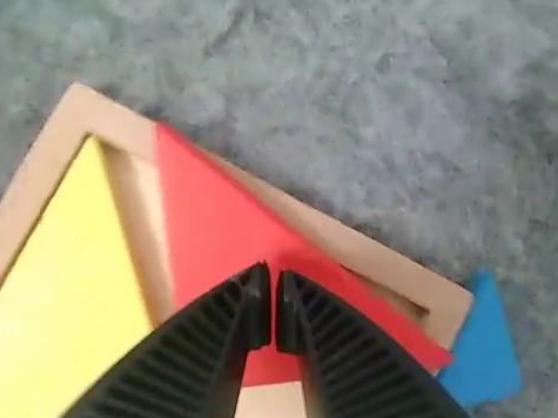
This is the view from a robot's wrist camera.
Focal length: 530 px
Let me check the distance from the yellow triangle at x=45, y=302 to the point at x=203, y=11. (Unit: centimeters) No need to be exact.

Roughly 9 centimeters.

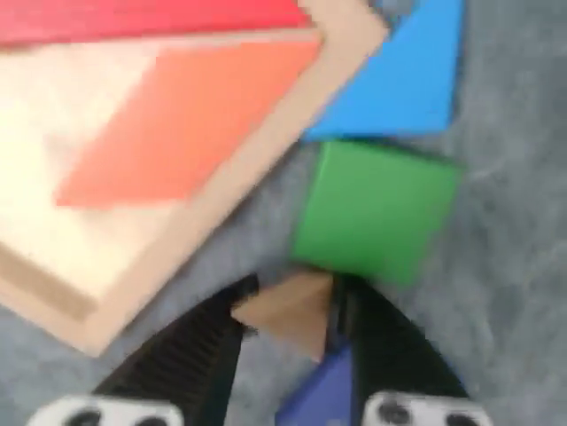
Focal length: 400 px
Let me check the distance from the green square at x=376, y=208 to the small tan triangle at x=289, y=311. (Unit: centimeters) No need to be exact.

Roughly 4 centimeters.

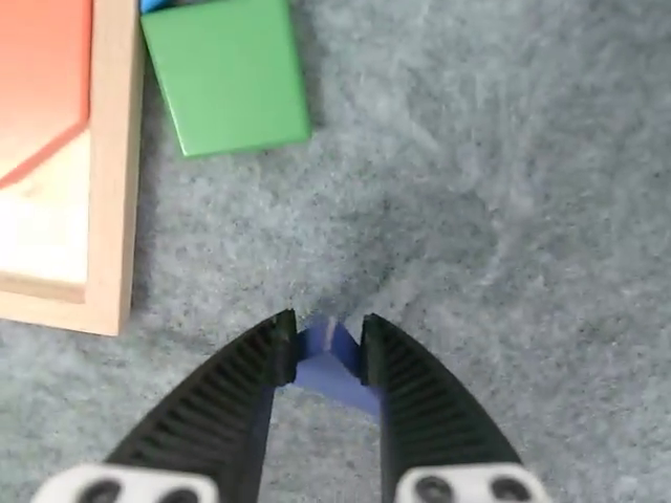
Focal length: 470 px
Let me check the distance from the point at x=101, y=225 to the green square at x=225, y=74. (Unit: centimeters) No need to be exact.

Roughly 5 centimeters.

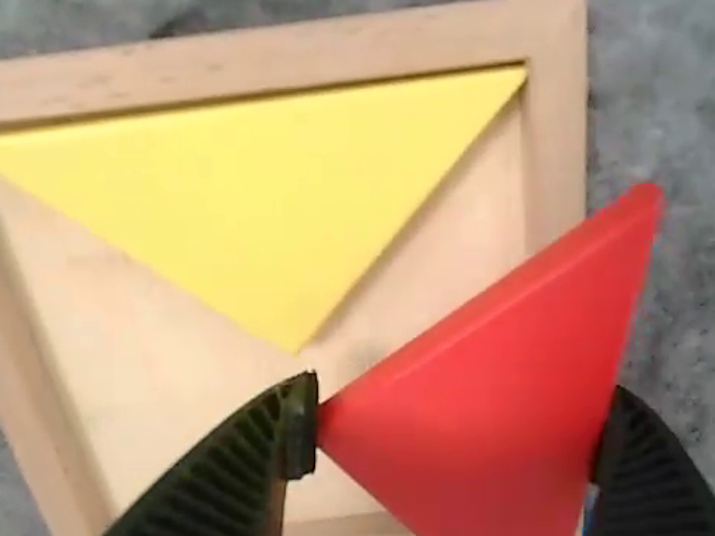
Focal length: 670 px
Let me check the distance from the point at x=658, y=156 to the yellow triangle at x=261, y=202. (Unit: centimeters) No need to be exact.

Roughly 8 centimeters.

